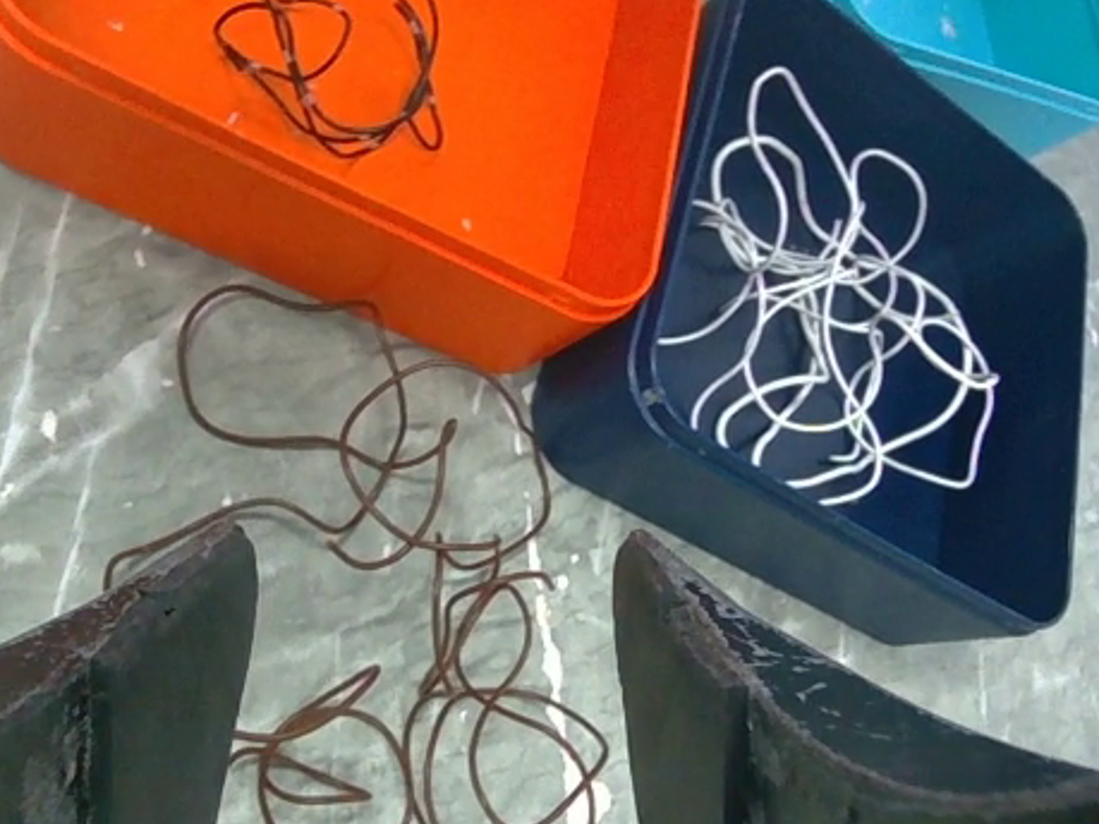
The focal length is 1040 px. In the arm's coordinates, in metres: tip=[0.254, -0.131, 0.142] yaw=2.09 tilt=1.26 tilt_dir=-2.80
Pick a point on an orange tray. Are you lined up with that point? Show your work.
Orange tray: pixel (161, 128)
Spot straight below the gripper: (192, 637)
Error right in the picture ≈ -0.030 m
Error up in the picture ≈ 0.108 m
Picture right, in the arm's axes = (cos(yaw), sin(yaw)) = (cos(2.09), sin(2.09)) = (-0.496, 0.868)
Picture up, in the arm's axes = (-sin(yaw), cos(yaw)) = (-0.868, -0.496)
Move = error right × picture right + error up × picture up = -0.030 × (-0.496, 0.868) + 0.108 × (-0.868, -0.496) = (-0.079, -0.080) m
Goal = tip + move = (0.254, -0.131) + (-0.079, -0.080) = (0.175, -0.211) m
Length of the move = √((-0.079)² + (-0.080)²) = 0.112 m
Lined up (within 0.02 m)? 0.112 ≥ 0.02, so no
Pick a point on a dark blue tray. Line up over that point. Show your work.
Dark blue tray: pixel (987, 532)
Spot straight below the gripper: (192, 637)
Error right in the picture ≈ 0.280 m
Error up in the picture ≈ 0.053 m
Picture right, in the arm's axes = (cos(yaw), sin(yaw)) = (cos(2.09), sin(2.09)) = (-0.496, 0.868)
Picture up, in the arm's axes = (-sin(yaw), cos(yaw)) = (-0.868, -0.496)
Move = error right × picture right + error up × picture up = 0.280 × (-0.496, 0.868) + 0.053 × (-0.868, -0.496) = (-0.185, 0.217) m
Goal = tip + move = (0.254, -0.131) + (-0.185, 0.217) = (0.069, 0.086) m
Length of the move = √((-0.185)² + 0.217²) = 0.285 m
Already lined up (within 0.02 m)? 0.285 ≥ 0.02, so no
